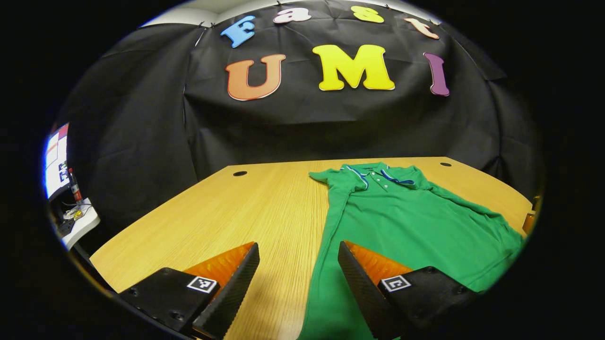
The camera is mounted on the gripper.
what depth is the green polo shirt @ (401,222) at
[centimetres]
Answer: 20.3
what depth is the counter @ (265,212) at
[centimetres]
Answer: 29.0
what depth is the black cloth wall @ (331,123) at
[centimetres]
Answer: 61.1
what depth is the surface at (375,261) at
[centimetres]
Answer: 8.8
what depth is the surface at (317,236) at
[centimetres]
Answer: 21.5
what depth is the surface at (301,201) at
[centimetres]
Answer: 32.5
